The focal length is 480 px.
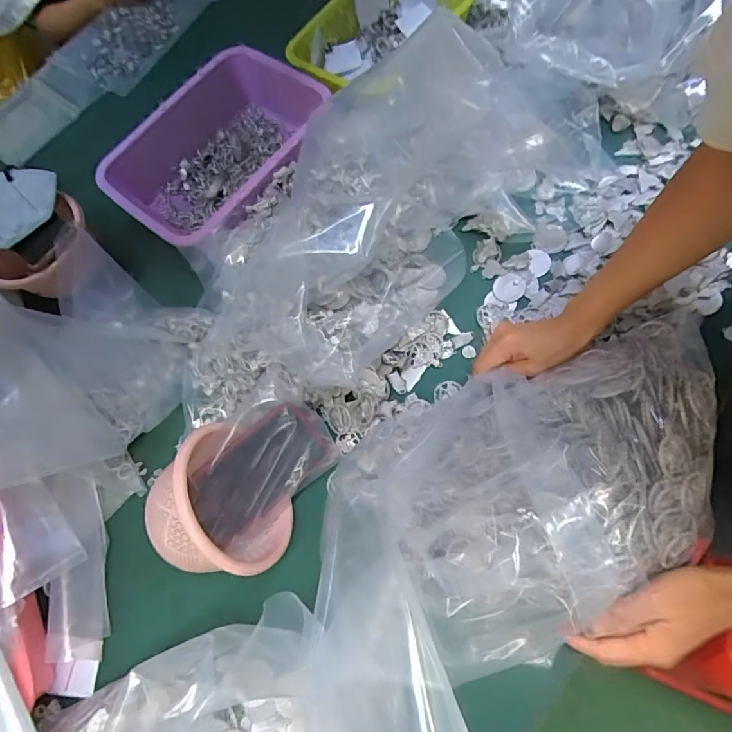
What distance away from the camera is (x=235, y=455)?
494 millimetres

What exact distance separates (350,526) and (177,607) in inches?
8.62

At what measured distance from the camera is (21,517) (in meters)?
0.481

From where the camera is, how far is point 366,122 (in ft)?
1.991

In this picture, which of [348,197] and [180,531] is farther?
[348,197]

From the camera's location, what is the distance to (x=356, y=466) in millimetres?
535

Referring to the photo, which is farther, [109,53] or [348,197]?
[109,53]

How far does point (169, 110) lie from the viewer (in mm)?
649

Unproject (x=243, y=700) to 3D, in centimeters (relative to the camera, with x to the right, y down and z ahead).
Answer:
(-11.6, 31.6, 45.2)

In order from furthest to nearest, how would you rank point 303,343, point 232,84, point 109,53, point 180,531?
point 109,53 → point 232,84 → point 303,343 → point 180,531

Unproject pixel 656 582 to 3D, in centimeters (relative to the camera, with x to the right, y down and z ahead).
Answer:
(22.0, 16.4, 36.2)

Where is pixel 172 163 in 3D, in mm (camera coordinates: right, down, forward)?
(-293, -308, 725)

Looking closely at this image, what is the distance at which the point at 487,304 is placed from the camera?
0.579 metres

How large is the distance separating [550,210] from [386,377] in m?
0.307

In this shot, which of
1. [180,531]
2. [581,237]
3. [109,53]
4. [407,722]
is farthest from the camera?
[109,53]

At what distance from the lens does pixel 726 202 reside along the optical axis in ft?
1.309

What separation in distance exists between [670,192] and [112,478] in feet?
2.157

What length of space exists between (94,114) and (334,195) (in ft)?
1.727

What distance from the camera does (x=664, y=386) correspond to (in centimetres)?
39.6

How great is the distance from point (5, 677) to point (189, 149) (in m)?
0.680

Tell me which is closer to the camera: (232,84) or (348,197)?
(348,197)

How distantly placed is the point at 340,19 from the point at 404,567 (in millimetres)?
823

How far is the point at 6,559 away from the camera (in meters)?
0.464
